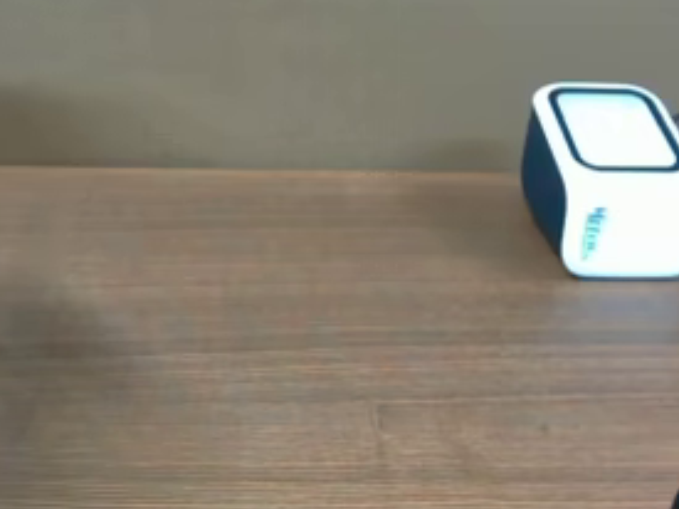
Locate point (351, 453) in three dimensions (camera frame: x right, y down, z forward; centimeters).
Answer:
(0.5, 8.9, 36.0)

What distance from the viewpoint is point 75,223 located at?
20.89 inches

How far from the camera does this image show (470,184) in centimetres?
62.7

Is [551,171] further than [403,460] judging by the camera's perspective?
Yes

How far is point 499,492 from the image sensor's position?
0.347m

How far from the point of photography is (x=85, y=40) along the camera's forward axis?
1.886 ft

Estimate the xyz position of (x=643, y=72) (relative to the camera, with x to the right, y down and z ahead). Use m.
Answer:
(0.229, -0.138, 0.631)

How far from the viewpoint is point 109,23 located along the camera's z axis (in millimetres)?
571

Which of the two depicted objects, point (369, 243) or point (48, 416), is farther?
point (369, 243)

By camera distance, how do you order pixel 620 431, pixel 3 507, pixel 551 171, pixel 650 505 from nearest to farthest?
1. pixel 3 507
2. pixel 650 505
3. pixel 620 431
4. pixel 551 171

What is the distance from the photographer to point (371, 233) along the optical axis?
1.785 ft

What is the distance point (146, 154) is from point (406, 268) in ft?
0.792

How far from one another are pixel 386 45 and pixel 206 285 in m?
0.243

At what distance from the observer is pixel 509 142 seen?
2.128ft

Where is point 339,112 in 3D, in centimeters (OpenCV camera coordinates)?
(-0.1, -11.0, 62.2)

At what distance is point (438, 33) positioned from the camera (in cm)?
60.0

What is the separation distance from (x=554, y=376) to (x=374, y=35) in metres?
0.297

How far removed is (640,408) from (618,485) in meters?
0.059

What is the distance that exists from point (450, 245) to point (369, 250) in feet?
0.183

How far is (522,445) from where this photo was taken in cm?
37.4

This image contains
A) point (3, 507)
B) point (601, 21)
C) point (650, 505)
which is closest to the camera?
point (3, 507)

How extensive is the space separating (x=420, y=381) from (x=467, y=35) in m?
0.303
